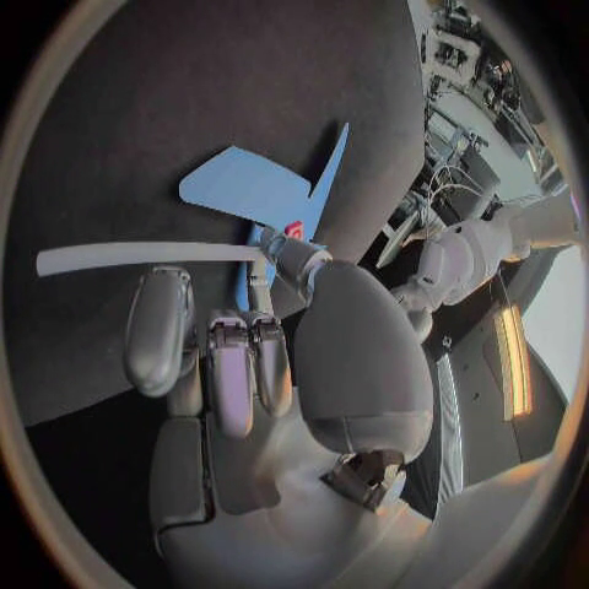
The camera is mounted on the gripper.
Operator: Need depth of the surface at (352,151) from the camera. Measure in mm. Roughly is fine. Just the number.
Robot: 212
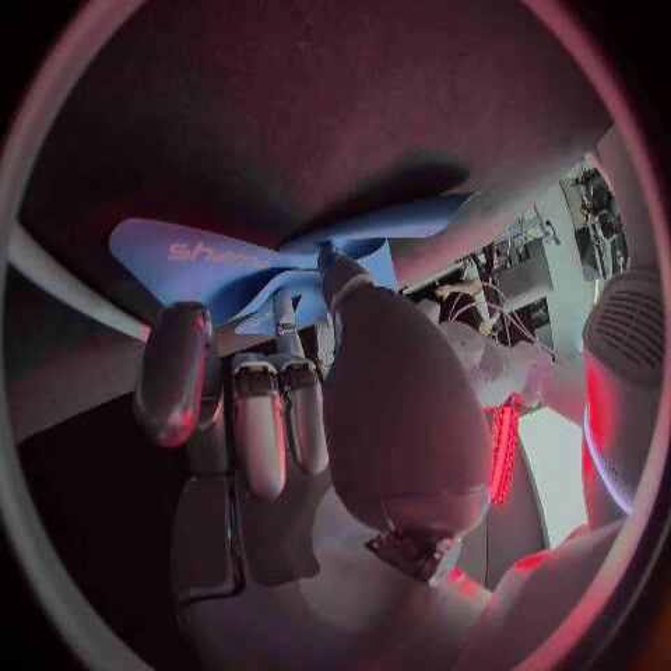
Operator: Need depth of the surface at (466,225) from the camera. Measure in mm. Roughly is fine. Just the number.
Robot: 210
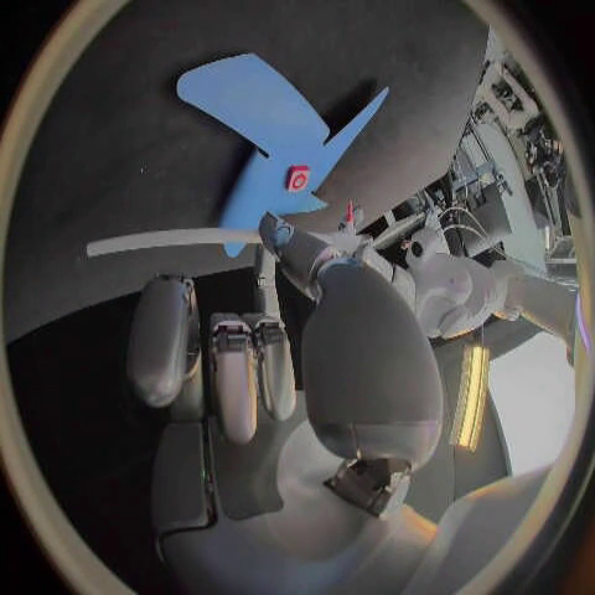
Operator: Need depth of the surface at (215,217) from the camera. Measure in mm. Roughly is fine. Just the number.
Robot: 214
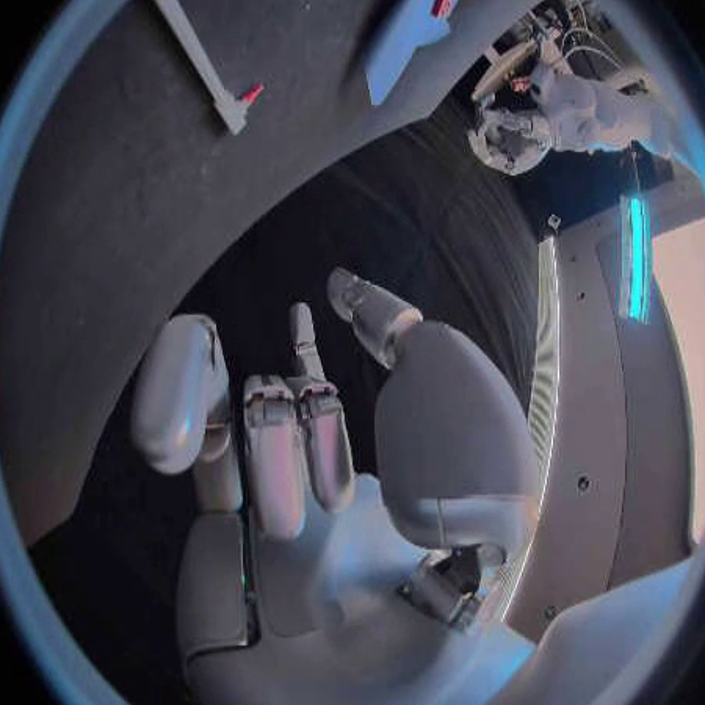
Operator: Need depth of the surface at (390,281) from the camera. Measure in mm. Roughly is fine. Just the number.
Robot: 833
